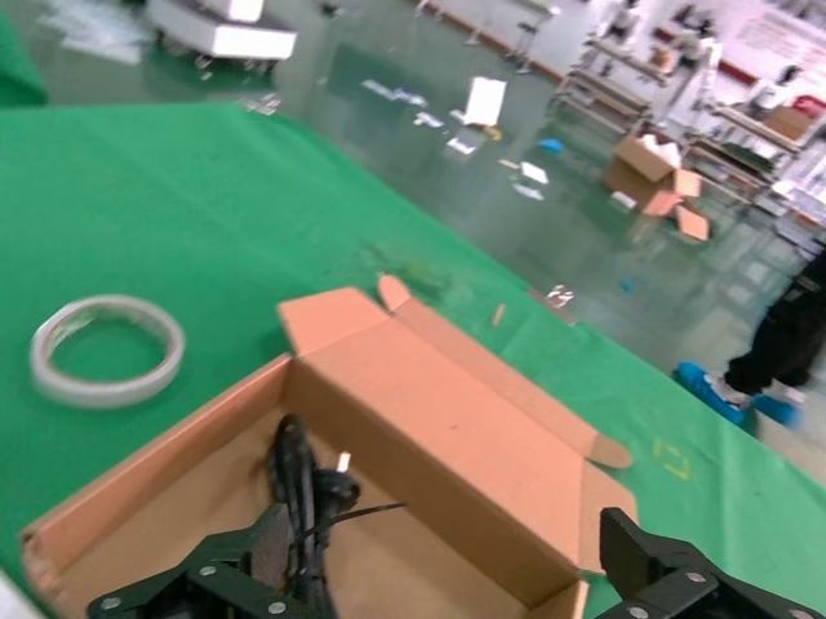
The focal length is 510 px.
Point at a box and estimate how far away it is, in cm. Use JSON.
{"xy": [658, 186], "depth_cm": 375.7}
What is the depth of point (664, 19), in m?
6.245
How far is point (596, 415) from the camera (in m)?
0.531
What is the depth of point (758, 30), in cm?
583.1
